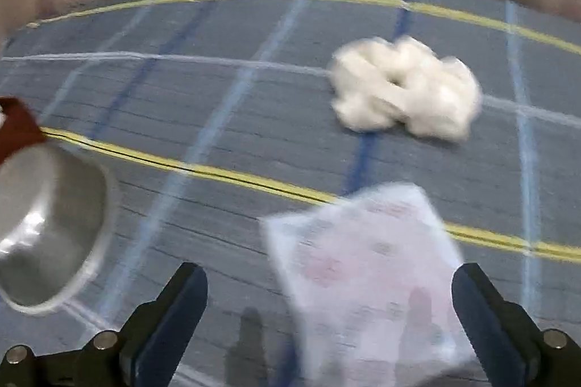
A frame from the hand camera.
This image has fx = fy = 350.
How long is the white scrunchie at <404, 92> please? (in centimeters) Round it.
10 cm
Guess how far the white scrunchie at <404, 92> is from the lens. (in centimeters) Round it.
19 cm
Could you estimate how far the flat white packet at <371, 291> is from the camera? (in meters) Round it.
0.14 m
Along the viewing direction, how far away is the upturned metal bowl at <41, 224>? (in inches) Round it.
6 in
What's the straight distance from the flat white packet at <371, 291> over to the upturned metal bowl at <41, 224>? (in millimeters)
176 mm
